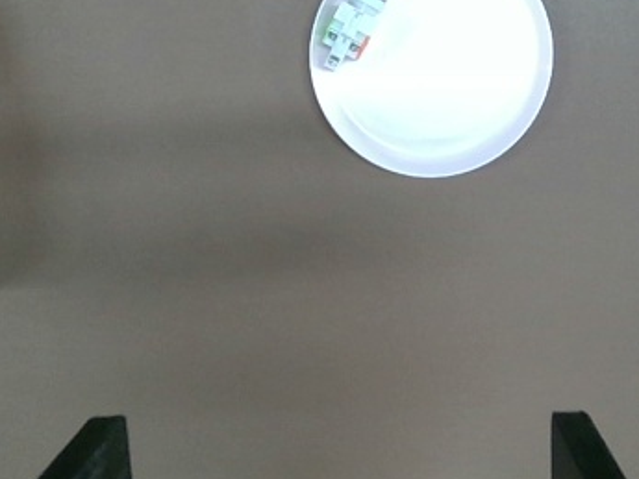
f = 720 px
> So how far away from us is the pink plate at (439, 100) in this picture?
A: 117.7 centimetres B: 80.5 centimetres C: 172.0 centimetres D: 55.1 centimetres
D
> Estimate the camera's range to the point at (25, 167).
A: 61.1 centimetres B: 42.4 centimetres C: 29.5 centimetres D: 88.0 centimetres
A
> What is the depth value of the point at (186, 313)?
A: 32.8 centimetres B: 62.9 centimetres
B
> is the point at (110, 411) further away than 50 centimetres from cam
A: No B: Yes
B
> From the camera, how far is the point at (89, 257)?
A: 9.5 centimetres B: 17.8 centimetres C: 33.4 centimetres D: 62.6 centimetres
D
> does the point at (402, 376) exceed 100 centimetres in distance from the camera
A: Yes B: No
B
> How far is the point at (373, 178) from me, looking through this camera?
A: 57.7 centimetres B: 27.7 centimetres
A
